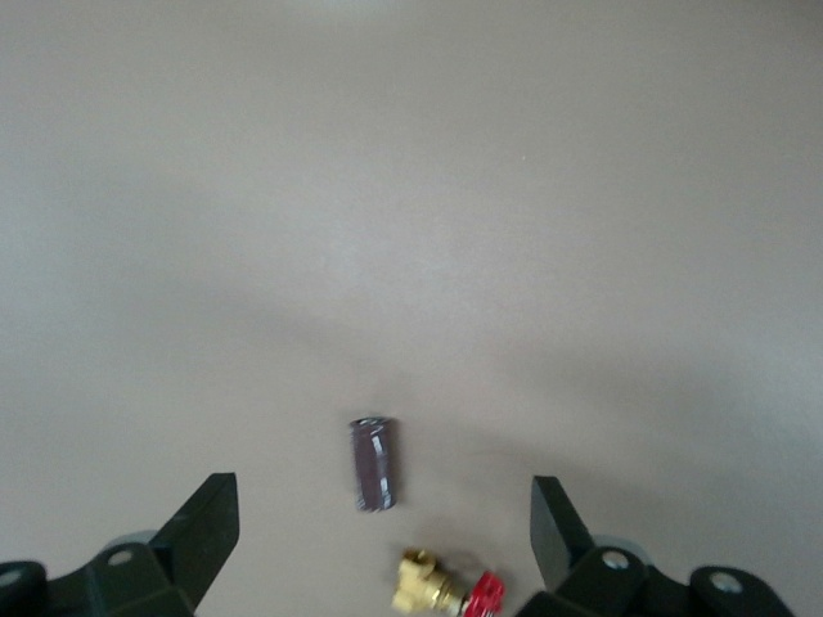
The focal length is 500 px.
**Question:** What is the current distance between the fingertips and the red-handled brass valve?
**Answer:** 21.7 cm

**Question:** Where does the small dark cylindrical capacitor sit laterally compared with the fingertips?
**Answer:** Left by 1.9 cm

**Question:** Is the small dark cylindrical capacitor still farther away than 30 cm along the line the tool tip is pointing?
**Answer:** Nope

